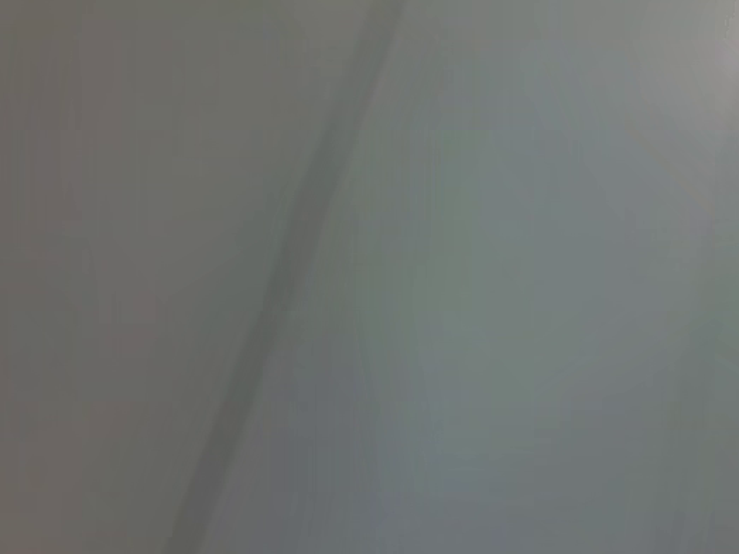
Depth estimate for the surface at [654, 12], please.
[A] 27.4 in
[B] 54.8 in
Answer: [A] 27.4 in
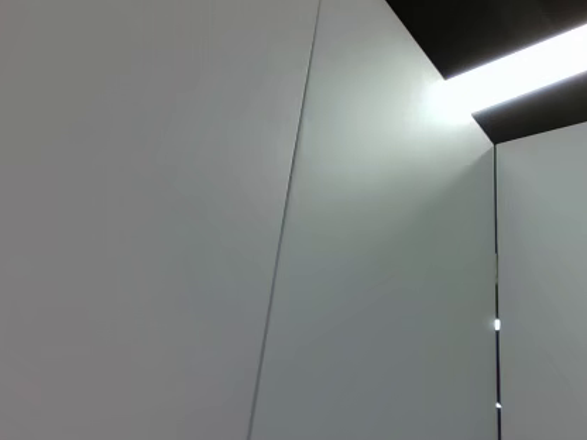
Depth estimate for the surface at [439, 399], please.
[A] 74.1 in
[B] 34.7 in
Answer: [B] 34.7 in
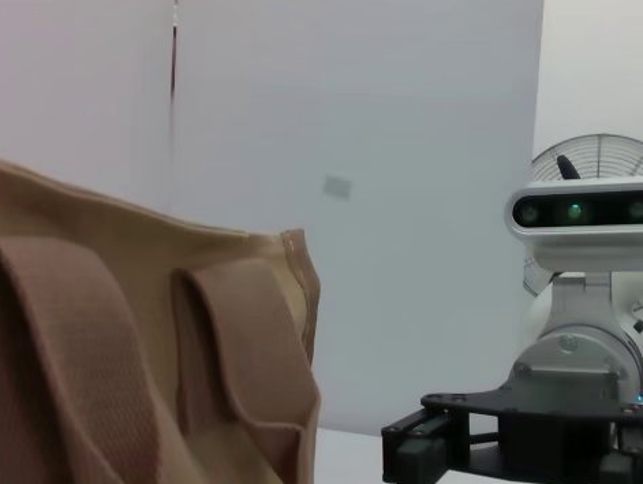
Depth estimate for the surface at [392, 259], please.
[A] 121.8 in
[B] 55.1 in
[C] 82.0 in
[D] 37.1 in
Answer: [D] 37.1 in
